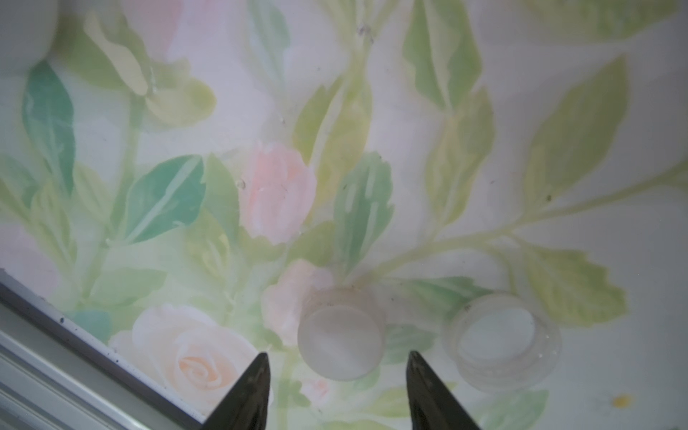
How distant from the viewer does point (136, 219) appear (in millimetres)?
110

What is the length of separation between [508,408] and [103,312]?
21.5 centimetres

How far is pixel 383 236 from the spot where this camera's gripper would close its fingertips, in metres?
0.05

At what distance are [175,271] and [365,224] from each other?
93 mm

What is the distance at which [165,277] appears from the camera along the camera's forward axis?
11.8cm

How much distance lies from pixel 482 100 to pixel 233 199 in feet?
0.34

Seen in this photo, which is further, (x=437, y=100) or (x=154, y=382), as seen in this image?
(x=154, y=382)

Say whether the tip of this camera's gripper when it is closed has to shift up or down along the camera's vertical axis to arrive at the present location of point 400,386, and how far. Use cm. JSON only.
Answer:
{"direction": "down", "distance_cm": 2.6}

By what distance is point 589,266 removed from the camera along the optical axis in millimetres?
98

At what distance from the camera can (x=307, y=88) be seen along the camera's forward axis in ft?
0.29

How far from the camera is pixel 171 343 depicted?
0.424 ft

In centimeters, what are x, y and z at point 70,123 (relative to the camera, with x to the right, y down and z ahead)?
(-11.1, -4.0, 10.0)

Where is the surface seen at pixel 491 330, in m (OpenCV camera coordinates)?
(0.069, 0.044, 0.107)

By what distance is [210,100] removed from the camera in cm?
9.3

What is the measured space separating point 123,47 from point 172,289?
97mm

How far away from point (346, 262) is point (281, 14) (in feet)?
0.29

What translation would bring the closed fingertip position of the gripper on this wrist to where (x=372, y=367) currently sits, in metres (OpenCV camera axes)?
(0.015, 0.009, 0.013)

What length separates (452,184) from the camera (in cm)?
9.4

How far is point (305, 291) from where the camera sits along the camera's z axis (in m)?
0.11

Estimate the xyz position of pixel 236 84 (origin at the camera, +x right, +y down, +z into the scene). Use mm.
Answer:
(-38, -49, 91)

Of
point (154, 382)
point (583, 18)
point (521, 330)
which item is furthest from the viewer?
point (154, 382)

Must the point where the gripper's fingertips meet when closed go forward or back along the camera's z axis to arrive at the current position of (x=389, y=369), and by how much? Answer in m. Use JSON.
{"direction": "forward", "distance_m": 0.026}

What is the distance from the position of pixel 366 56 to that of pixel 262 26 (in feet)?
0.12

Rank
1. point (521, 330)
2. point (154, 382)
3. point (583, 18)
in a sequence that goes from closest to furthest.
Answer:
point (583, 18), point (521, 330), point (154, 382)

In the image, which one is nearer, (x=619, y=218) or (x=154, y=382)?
(x=619, y=218)

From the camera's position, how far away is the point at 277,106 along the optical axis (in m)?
0.09
